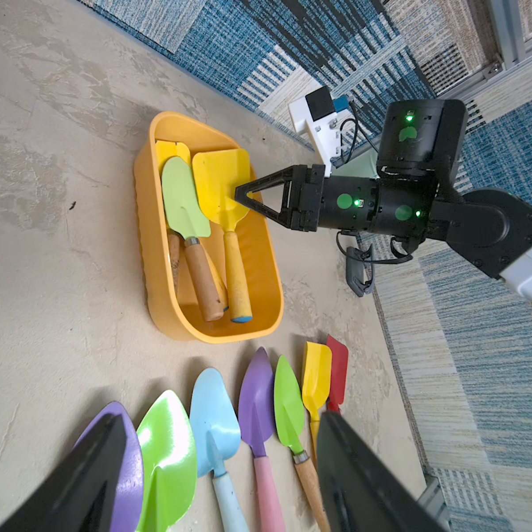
From the wrist camera's view, if the gripper slides right, is it moving toward or away from the light green shovel near [182, 198]?
a. away from
b. toward
a
Someone directly in front of the camera, looking back at it, wants to face the yellow-orange storage box near [152, 285]. Should they turn right or left?
a. left
b. right
b
